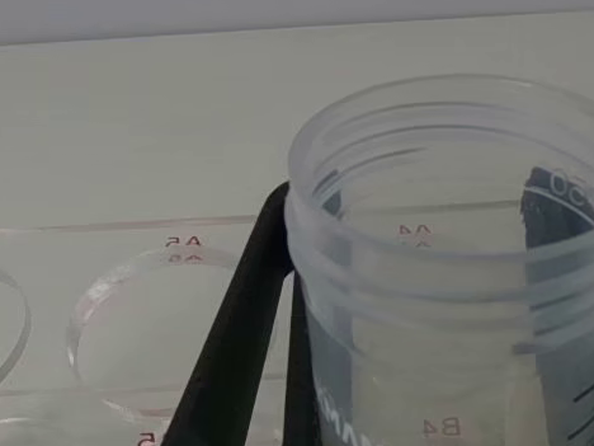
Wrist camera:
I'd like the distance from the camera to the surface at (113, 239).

24.1 cm

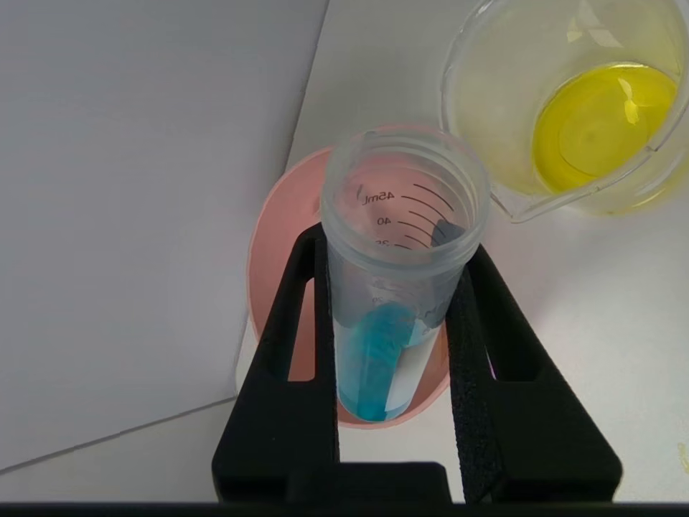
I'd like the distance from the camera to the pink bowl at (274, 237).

29.0 cm

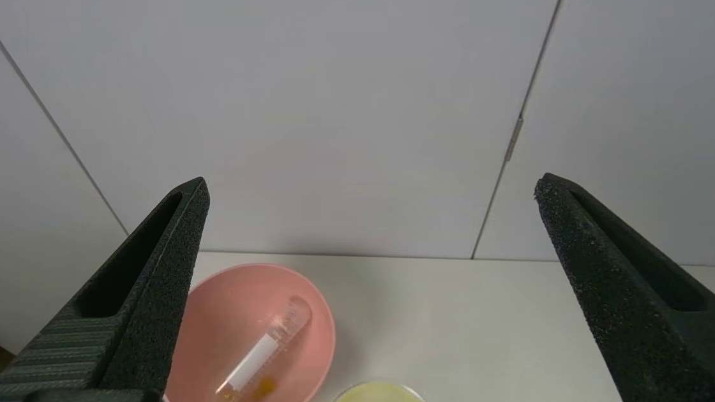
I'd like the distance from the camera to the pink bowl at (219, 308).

39.3 cm

